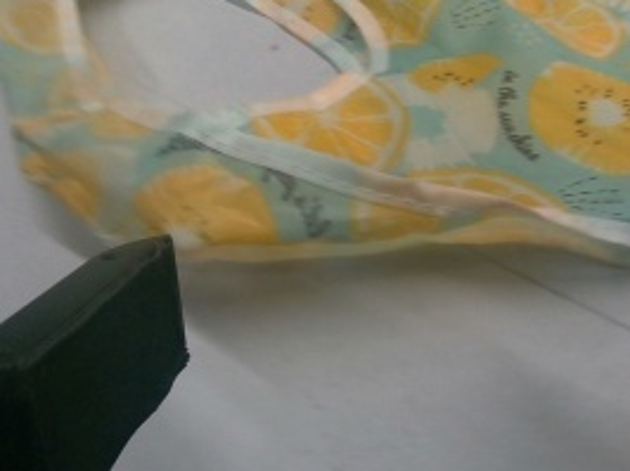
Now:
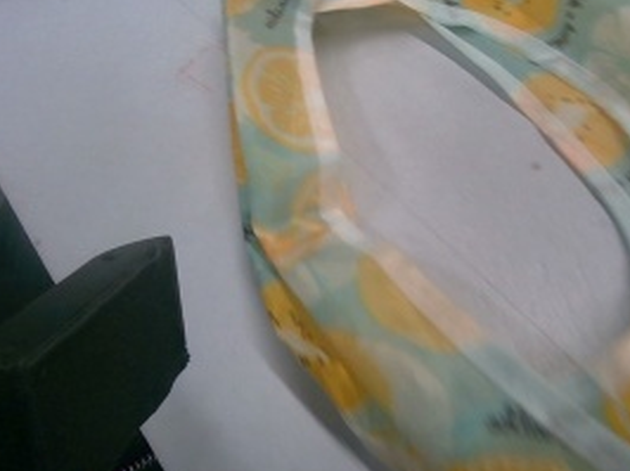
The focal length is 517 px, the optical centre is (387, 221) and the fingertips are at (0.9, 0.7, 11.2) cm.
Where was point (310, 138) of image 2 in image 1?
[58, 47]
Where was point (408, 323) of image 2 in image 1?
[120, 130]
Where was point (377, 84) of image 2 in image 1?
[145, 22]
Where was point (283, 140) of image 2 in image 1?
[31, 50]
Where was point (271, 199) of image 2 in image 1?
[25, 94]
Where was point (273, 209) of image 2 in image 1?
[30, 104]
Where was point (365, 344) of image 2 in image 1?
[86, 150]
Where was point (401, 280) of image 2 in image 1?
[123, 111]
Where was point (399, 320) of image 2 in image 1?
[114, 131]
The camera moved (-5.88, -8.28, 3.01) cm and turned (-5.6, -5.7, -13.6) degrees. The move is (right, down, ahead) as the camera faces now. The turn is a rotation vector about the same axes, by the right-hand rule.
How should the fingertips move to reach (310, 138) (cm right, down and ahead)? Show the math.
Match in image 1: (58, 47)
Lens distortion: small
Corrected for the turn = (58, 47) rotated by (5.6, 5.7, 13.6) degrees = (168, -67)
Shift in y = -67 - 138 = -205 px
Pixels from centre = -67 - 221 = -288 px
Depth = (focal length * move down - pixels from centre * move ahead) / shift = (517 * (-8.28) - (-288) * 3.01) / (-205) = (-4280.76 - (-866.88)) / (-205) = -3413.88 / (-205) = 16.7 cm
Right of the camera = (x - centre x) * depth / focal length = (310 - 387) * 16.7 / 517 = -2.5 cm
Down from the camera = (y - centre y) * depth / focal length = (138 - 221) * 16.7 / 517 = -2.7 cm
Offset = (right, down, depth) - fingertips = (-2.5, -2.7, 16.7) - (0.9, 0.7, 11.2) = (-3.4, -3.4, 5.5) cm
Is that point where the fingertips would close? no
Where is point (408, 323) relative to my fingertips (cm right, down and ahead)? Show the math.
Match in image 1: (120, 130)
Lens distortion: small
Corrected for the turn = (120, 130) rotated by (5.6, 5.7, 13.6) degrees = (209, 28)
Shift in y = 28 - 323 = -295 px
Pixels from centre = 28 - 221 = -193 px
Depth = (focal length * move down - pixels from centre * move ahead) / shift = (517 * (-8.28) - (-193) * 3.01) / (-295) = (-4280.76 - (-580.93)) / (-295) = -3699.83 / (-295) = 12.5 cm
Right of the camera = (x - centre x) * depth / focal length = (408 - 387) * 12.5 / 517 = 0.5 cm
Down from the camera = (y - centre y) * depth / focal length = (323 - 221) * 12.5 / 517 = 2.5 cm
Offset = (right, down, depth) - fingertips = (0.5, 2.5, 12.5) - (0.9, 0.7, 11.2) = (-0.4, 1.8, 1.3) cm
Is that point where the fingertips would close? no
